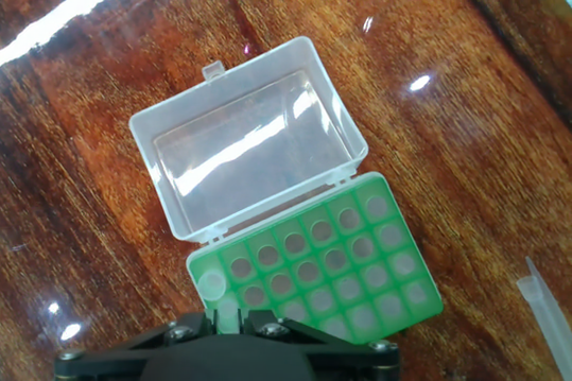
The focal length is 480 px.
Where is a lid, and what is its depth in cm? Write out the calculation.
Pixel: (252, 138)
Edge pixels: (153, 180), (336, 94)
Size in pixels = sqrt((336 - 153)^2 + (180 - 94)^2) = 202 px
Actual size: about 16.0 cm
Distance from the camera = focal length * actual size / size in pixels = 480 * 16.0 / 202 = 38.0 cm
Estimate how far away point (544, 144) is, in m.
0.399
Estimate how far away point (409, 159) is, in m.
0.402
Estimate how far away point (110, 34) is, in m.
0.408
